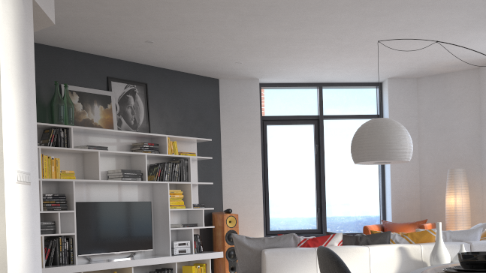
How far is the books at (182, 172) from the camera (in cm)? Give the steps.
Edge pixels: (182, 158), (182, 181)
Actual size: about 30.3 cm
Size in pixels = 181 - 158 = 23 px
Focal length: about 670 px
Distance = focal length * actual size / size in pixels = 670 * 30.3 / 23 = 882.7 cm
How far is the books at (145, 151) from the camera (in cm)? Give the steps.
Edge pixels: (131, 149), (158, 151)
Actual size: about 34.8 cm
Size in pixels = sqrt((158 - 131)^2 + (151 - 149)^2) = 27 px
Distance = focal length * actual size / size in pixels = 670 * 34.8 / 27 = 863.6 cm
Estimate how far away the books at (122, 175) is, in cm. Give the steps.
Edge pixels: (107, 174), (142, 174)
Actual size: about 43.4 cm
Size in pixels = 142 - 107 = 35 px
Distance = focal length * actual size / size in pixels = 670 * 43.4 / 35 = 830.8 cm
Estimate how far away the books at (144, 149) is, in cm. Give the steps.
Edge pixels: (130, 148), (158, 150)
Actual size: about 35.9 cm
Size in pixels = sqrt((158 - 130)^2 + (150 - 148)^2) = 28 px
Distance = focal length * actual size / size in pixels = 670 * 35.9 / 28 = 859.0 cm
